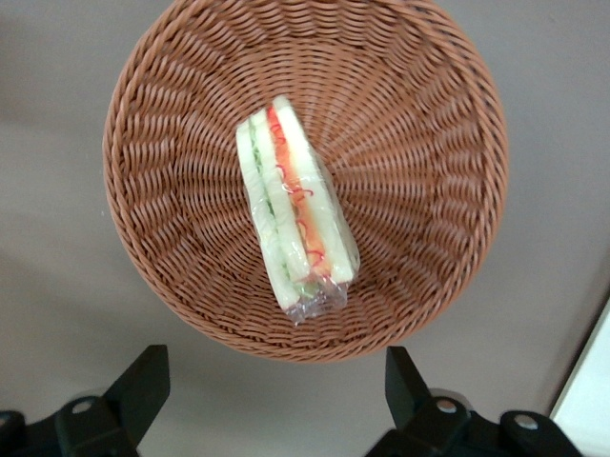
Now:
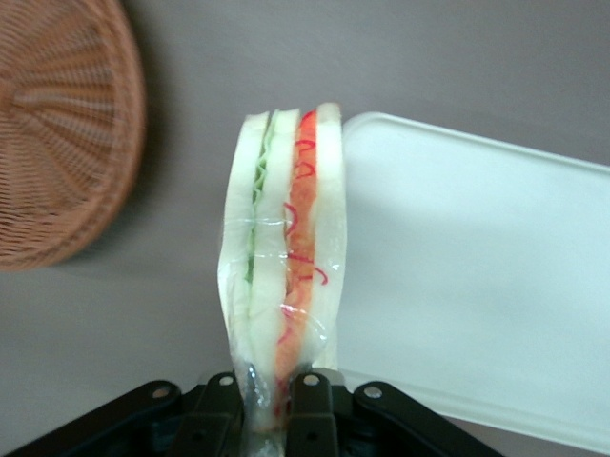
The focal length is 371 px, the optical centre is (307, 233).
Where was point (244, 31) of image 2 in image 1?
[567, 117]
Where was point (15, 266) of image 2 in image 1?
[329, 357]
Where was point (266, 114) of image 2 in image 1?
moved
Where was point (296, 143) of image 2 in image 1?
moved
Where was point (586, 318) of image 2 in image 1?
out of view
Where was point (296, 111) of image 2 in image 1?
moved
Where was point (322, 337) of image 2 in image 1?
moved
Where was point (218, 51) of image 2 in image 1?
[535, 136]
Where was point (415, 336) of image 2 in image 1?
out of view
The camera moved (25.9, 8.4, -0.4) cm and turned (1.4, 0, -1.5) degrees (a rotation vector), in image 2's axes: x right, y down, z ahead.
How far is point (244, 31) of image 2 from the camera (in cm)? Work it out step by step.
Same point in image 1: (567, 117)
Lens distortion: small
With the camera's turn undone = (567, 117) rotated by (-1.4, 0, 1.5) degrees = (568, 134)
Shift in x = 568 − 244 = 324 px
Pixels from centre = 568 − 307 = 261 px
Depth = (focal length × move right − pixels from centre × move ahead) ÷ shift = (371 × 25.9 − 261 × (-0.4)) ÷ 324 = (9608.9 − (-104.4)) ÷ 324 = 9713.3 ÷ 324 = 30.0 cm
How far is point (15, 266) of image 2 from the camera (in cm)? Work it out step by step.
Same point in image 1: (329, 357)
Lens distortion: small
With the camera's turn undone = (329, 357) rotated by (-1.4, 0, 1.5) degrees = (326, 368)
Shift in x = 326 − 15 = 311 px
Pixels from centre = 326 − 307 = 19 px
Depth = (focal length × move right − pixels from centre × move ahead) ÷ shift = (371 × 25.9 − 19 × (-0.4)) ÷ 311 = (9608.9 − (-7.6)) ÷ 311 = 9616.5 ÷ 311 = 30.9 cm
